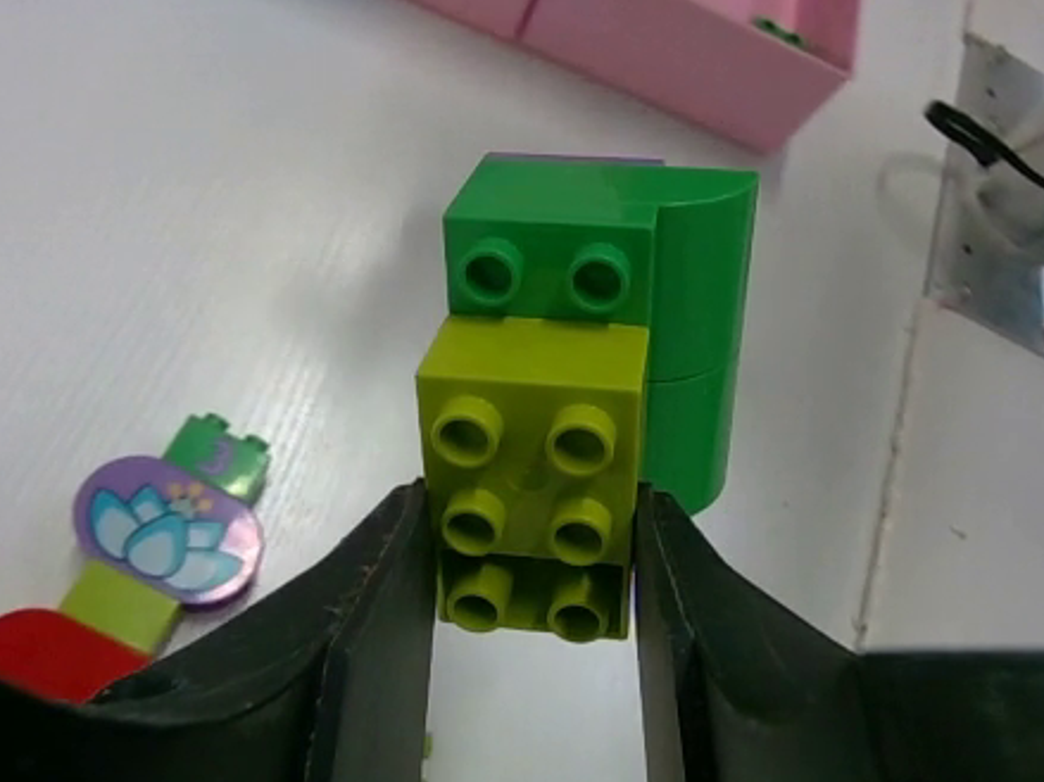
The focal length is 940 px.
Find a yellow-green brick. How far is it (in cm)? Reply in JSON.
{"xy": [112, 602], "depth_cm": 29.9}
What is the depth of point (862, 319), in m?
0.484
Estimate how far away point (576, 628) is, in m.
0.147
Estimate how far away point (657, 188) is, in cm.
15.0
